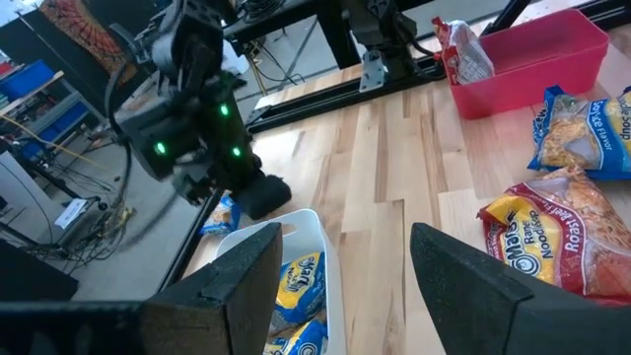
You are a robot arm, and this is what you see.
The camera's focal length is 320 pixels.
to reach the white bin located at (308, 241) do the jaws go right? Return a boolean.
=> False
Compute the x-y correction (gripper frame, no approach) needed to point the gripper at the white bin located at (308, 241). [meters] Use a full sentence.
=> In the end effector's frame, pointing the fingers straight at the white bin located at (308, 241) calls for a shift of 0.025m to the left and 0.160m down.
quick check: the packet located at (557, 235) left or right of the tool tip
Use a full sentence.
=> Aligning the TCP with the packet located at (557, 235) requires a shift to the right.
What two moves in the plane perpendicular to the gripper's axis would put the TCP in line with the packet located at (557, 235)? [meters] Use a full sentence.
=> Aligning the claw with the packet located at (557, 235) in gripper coordinates takes 0.203m to the right and 0.087m down.
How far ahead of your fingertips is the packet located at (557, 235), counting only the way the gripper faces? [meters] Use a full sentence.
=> To be level with the packet located at (557, 235), the gripper must still advance 0.153m.
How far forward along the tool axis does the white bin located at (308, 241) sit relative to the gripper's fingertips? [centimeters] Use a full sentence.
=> The forward offset of the white bin located at (308, 241) from the gripper's fingertips along the gripper's axis is 26.8cm.
